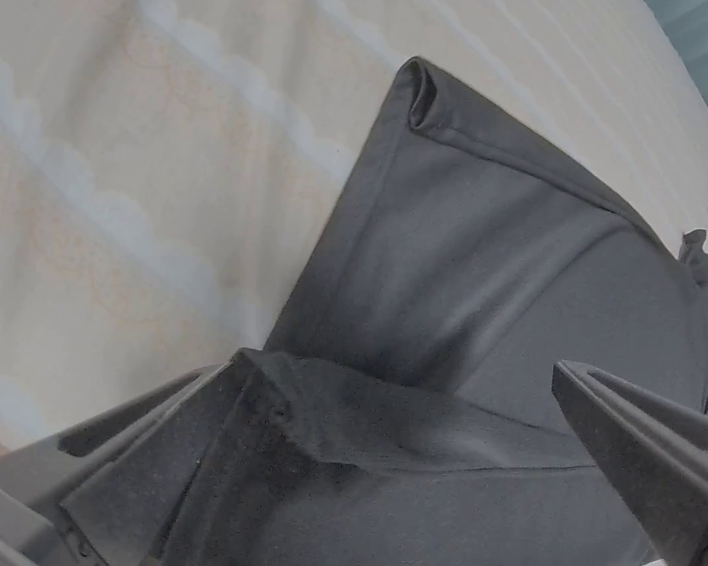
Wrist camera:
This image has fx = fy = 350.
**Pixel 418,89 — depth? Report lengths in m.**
0.153 meters

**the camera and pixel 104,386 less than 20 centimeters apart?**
yes

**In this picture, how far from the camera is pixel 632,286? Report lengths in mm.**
237 millimeters

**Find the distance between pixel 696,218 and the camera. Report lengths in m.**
0.389 meters

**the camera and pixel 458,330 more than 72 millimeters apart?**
yes

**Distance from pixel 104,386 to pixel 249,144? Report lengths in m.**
0.105 meters

